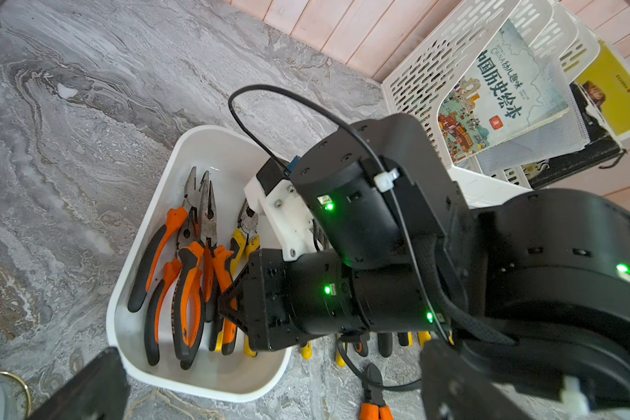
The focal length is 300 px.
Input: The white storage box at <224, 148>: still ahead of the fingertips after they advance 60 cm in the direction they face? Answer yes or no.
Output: no
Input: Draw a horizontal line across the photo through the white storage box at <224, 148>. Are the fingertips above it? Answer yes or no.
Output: No.
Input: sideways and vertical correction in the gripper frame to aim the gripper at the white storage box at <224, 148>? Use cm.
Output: The sideways and vertical offset from the gripper's axis to the white storage box at <224, 148> is 6.0 cm to the left and 4.9 cm down.
